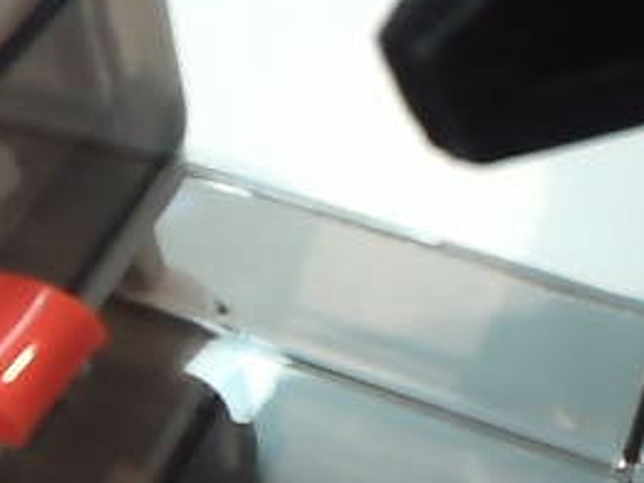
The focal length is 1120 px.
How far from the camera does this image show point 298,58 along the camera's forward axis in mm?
343

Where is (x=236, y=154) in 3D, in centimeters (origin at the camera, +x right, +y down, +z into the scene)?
(-2.4, -2.4, 31.8)

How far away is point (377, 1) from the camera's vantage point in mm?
359

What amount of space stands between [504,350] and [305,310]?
5.0 centimetres

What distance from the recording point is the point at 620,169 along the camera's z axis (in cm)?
30.8

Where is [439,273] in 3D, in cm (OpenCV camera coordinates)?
(3.0, 0.8, 28.6)

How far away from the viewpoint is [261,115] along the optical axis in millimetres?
328

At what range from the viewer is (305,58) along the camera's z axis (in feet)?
1.125

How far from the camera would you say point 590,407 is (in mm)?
256

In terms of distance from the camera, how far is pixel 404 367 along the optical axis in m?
0.267

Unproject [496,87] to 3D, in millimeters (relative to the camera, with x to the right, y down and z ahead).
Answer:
(12, -10, 74)

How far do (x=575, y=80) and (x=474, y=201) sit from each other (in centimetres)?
22.9

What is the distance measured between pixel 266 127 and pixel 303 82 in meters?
0.022

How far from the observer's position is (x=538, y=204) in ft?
0.987

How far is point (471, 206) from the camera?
0.301 metres
